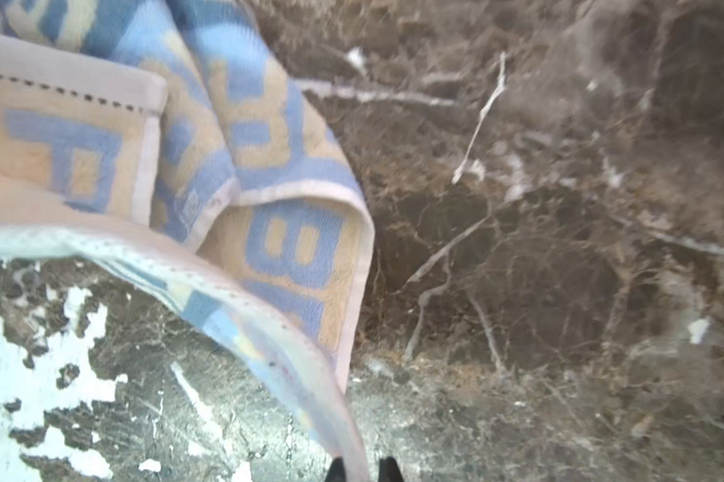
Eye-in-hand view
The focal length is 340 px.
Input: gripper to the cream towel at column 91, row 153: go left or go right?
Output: Left.
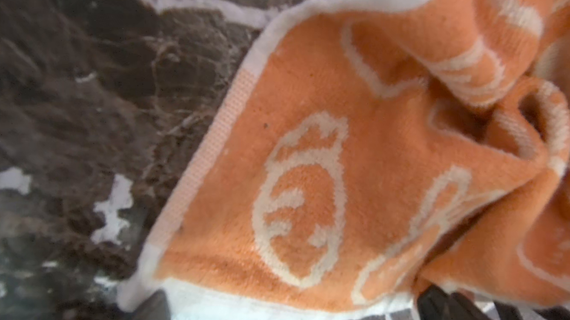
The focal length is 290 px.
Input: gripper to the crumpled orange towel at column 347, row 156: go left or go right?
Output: Right.
